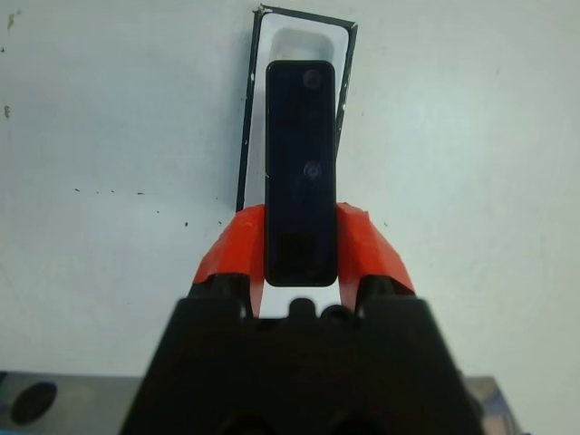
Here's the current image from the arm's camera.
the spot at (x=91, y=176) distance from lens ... 6.1 in
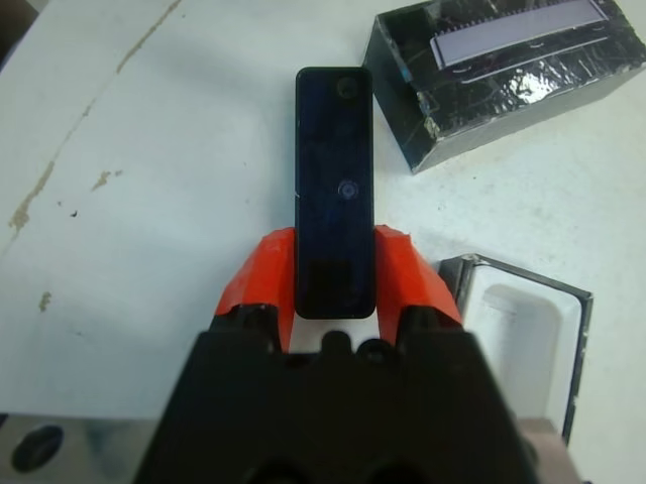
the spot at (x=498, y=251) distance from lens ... 5.0 in
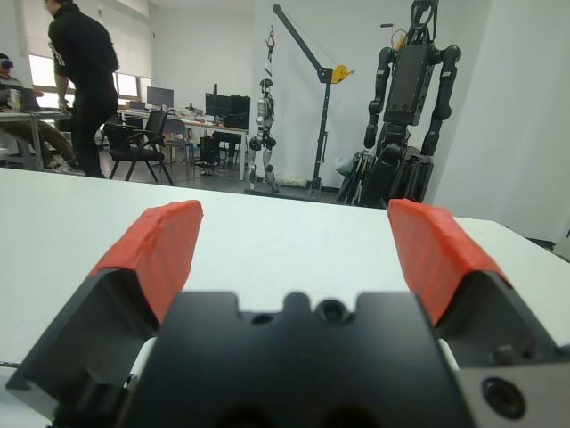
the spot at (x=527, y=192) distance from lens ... 94.9 in
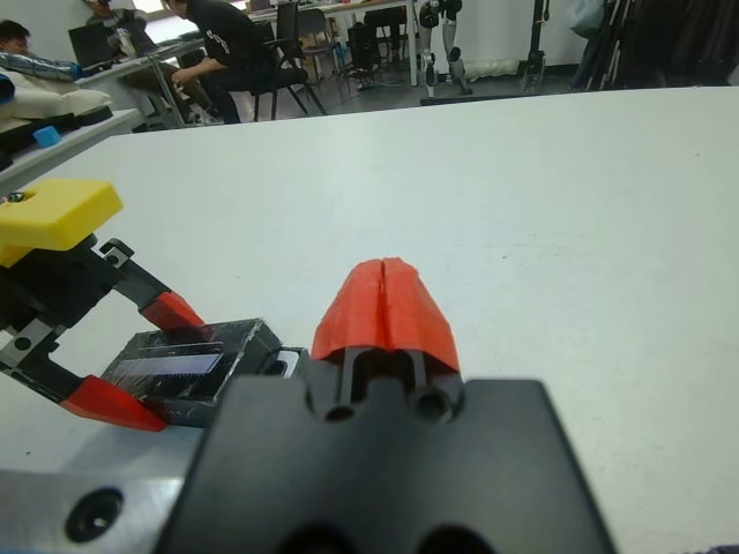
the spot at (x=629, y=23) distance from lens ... 80.1 in
